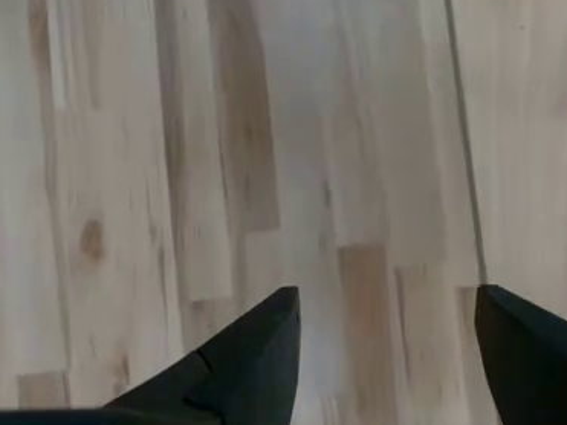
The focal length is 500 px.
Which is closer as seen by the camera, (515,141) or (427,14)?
(515,141)

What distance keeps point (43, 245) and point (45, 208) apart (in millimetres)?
30

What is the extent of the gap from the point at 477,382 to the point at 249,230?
223mm

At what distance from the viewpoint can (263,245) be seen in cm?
40.6

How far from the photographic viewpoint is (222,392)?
0.207 feet

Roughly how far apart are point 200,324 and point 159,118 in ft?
0.562

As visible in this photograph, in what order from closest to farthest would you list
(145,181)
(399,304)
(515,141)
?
(515,141) < (399,304) < (145,181)

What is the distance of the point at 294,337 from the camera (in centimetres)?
9.4

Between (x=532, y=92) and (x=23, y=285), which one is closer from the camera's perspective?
(x=532, y=92)

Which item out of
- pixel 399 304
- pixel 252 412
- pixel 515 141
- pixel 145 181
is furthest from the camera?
pixel 145 181

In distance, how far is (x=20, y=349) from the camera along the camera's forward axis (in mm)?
418

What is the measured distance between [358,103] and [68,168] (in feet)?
0.795

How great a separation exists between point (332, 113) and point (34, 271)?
27.1 cm

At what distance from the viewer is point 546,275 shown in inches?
9.53

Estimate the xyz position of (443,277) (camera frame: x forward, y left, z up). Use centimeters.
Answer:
(39.0, -13.2, -5.3)

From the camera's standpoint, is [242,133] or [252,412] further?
[242,133]

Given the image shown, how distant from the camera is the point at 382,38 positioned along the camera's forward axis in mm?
410

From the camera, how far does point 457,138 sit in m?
0.398

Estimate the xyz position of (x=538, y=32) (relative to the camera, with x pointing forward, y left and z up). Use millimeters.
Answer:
(252, -138, 97)

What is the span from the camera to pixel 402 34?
409mm

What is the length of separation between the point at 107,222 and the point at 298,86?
190mm

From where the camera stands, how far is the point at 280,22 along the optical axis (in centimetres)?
41.9

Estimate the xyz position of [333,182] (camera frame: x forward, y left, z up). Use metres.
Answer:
(0.405, -0.043, 0.024)
